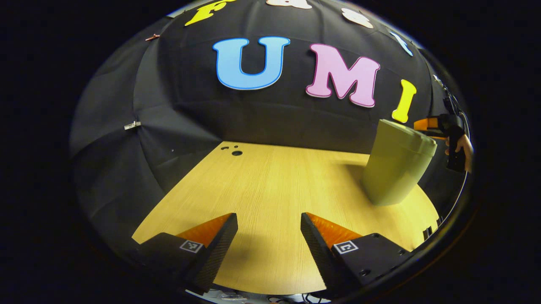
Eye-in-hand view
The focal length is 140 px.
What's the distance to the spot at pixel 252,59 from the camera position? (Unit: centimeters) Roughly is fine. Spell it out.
Forty-three centimetres.
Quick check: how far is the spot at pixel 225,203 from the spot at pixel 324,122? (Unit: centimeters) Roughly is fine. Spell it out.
Fifty-six centimetres.
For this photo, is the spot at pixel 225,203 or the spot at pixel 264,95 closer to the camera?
The spot at pixel 225,203.
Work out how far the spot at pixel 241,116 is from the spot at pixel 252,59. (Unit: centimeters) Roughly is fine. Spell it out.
Thirty-one centimetres.
